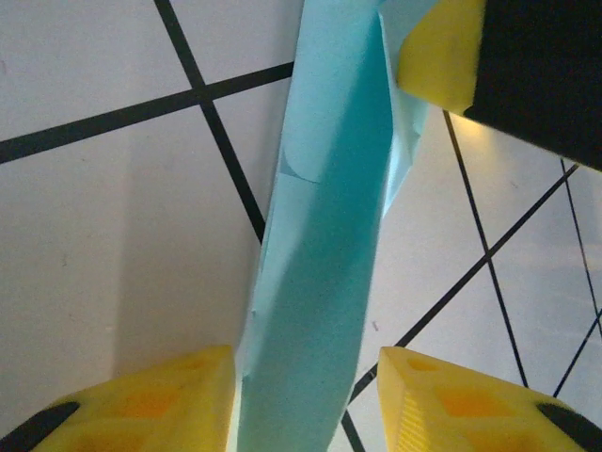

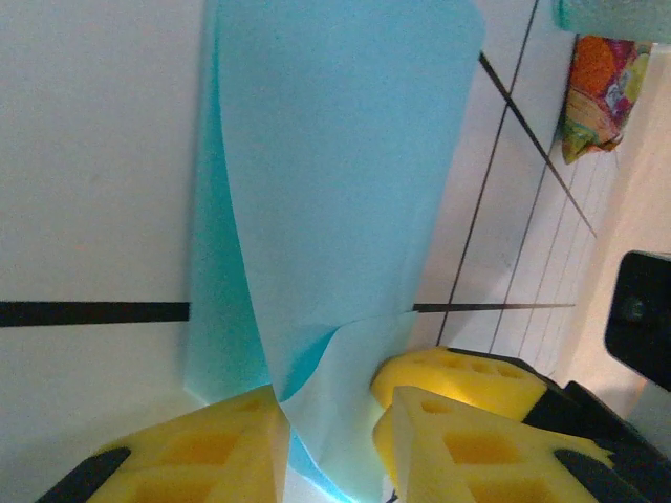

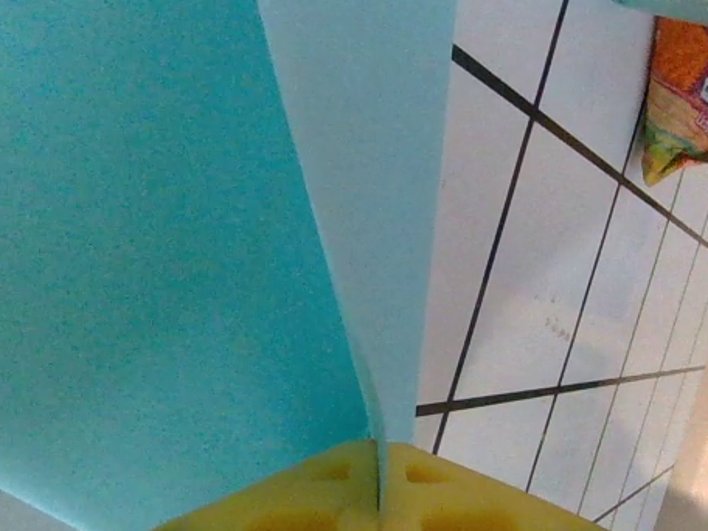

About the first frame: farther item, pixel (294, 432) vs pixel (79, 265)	pixel (294, 432)
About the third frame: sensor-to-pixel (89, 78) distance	9 cm
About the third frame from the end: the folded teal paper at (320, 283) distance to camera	11 cm
